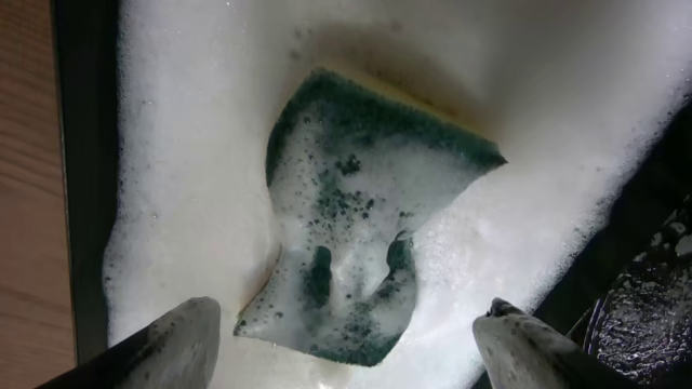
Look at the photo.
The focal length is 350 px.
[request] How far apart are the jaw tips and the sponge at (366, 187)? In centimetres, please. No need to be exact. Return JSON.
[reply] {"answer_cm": 5}
